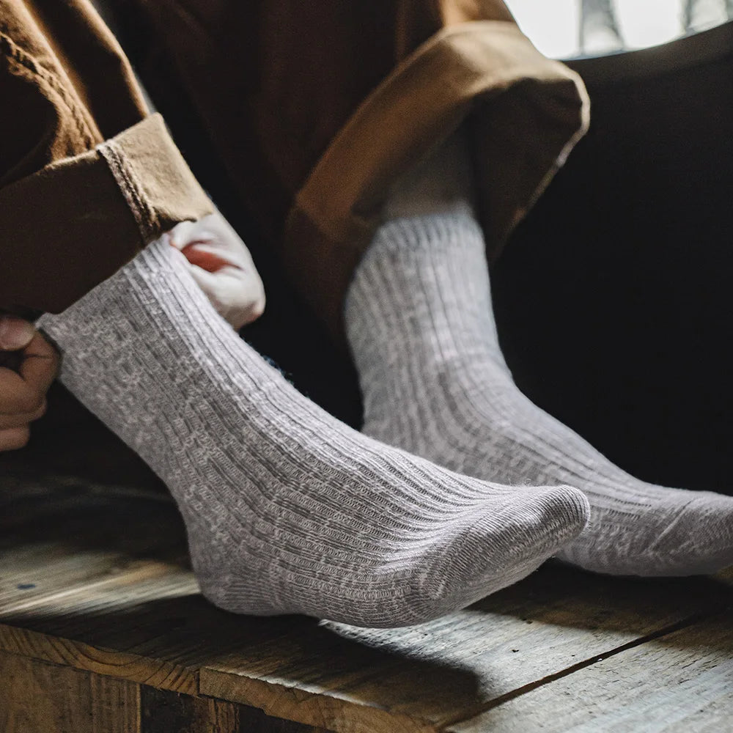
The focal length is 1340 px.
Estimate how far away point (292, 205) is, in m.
0.94
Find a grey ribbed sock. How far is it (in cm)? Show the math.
Position in the image: (289, 468)
Opposite edges: (44, 317), (487, 592)
Apparent size = sqrt((487 - 44)**2 + (592 - 317)**2) = 521 px
Actual size ~ 30.0 cm
Distance from the camera = focal length * actual size / apparent size = 1340 * 30.0 / 521 = 77.2 cm
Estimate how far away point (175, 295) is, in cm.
79.6
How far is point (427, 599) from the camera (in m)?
0.68
